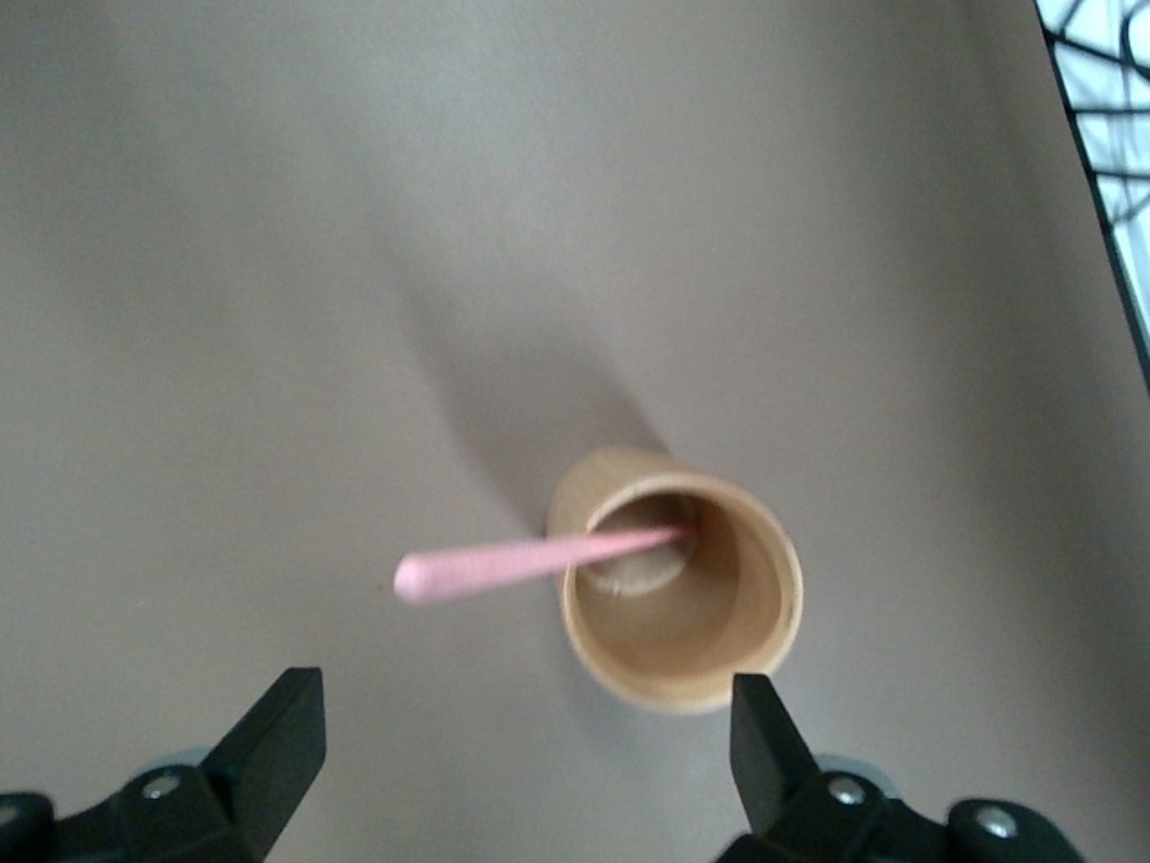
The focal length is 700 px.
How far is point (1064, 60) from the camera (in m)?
0.360
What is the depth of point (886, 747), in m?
0.371
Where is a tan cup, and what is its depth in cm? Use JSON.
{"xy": [665, 621], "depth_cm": 30.5}
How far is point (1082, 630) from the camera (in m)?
0.378
